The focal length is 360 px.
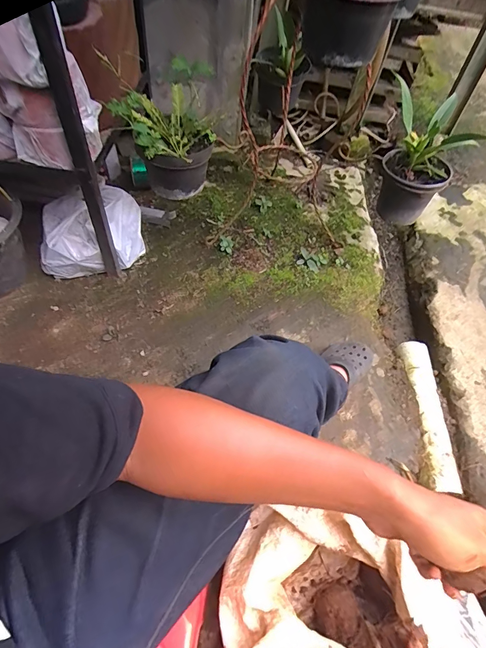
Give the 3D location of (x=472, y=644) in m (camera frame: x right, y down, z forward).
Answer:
(0.337, 0.470, 0.522)

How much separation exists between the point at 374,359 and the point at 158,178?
70.5 centimetres

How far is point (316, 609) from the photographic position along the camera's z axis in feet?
1.980

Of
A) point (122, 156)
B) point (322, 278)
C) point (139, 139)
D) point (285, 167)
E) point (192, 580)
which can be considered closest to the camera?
point (192, 580)

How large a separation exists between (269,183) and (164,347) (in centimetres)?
78.7

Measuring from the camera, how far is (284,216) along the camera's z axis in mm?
1241

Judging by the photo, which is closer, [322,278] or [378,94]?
[322,278]

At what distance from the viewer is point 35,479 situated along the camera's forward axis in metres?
0.221

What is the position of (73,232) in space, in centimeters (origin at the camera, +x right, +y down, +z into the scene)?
(-44.8, -24.2, 95.5)

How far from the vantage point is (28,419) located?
8.66 inches

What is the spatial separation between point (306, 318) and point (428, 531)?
0.746 metres

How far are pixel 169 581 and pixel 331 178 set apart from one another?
1.404m

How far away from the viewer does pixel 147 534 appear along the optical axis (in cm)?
34.7

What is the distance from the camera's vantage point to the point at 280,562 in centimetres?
59.1

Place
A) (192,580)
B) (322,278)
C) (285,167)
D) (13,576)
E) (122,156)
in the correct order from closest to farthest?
1. (13,576)
2. (192,580)
3. (322,278)
4. (122,156)
5. (285,167)

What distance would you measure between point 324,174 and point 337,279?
556mm

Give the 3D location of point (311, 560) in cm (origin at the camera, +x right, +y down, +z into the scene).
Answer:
(12.7, 44.0, 66.5)

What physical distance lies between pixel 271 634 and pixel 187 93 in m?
0.991

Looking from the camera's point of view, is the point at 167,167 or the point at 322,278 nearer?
the point at 167,167

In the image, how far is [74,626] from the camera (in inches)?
12.65

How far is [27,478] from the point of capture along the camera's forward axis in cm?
21.6

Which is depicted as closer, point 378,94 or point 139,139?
point 139,139

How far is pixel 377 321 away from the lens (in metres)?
1.110
